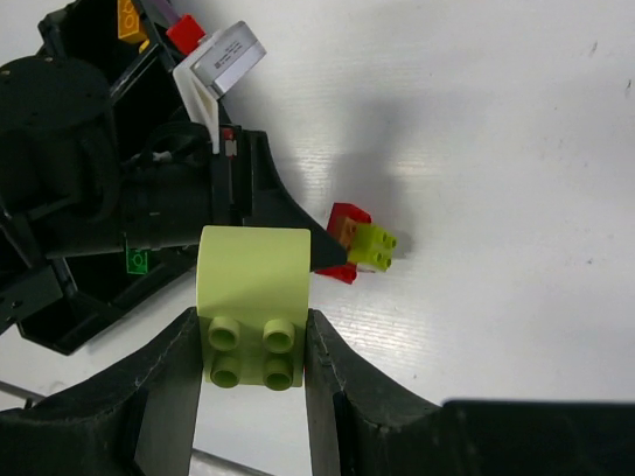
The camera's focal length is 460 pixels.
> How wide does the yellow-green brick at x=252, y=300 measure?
3.1 cm
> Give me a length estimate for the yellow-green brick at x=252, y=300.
4.9 cm
